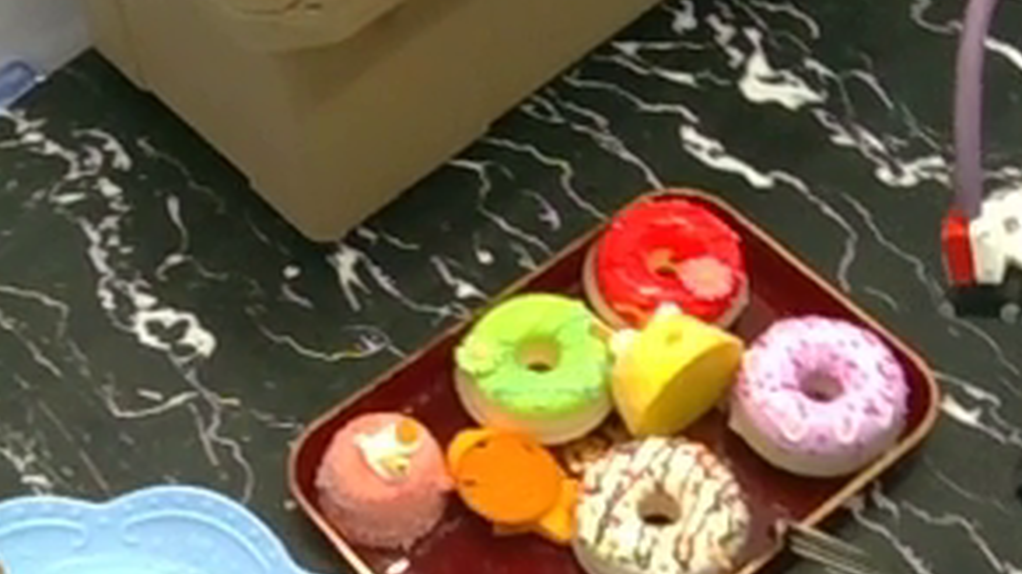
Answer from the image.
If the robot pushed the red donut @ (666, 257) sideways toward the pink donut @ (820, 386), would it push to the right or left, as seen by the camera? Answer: Right.
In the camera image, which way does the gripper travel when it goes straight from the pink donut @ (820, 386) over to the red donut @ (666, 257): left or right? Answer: Left.
